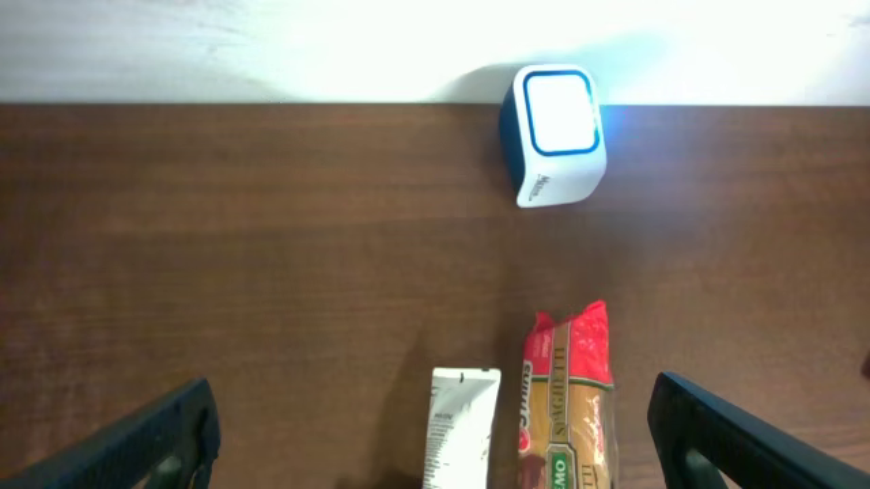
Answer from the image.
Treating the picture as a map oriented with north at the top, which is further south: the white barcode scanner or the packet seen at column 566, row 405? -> the packet
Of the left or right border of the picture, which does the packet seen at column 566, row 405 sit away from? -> left
